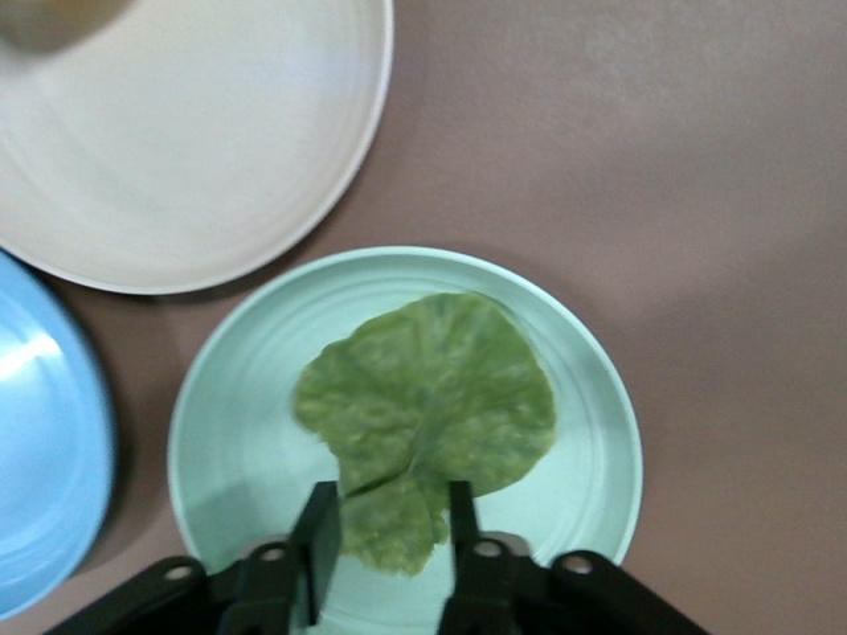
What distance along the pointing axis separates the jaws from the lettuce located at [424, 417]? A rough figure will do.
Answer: Approximately 5 cm.
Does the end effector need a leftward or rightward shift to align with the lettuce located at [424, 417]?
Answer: Right.
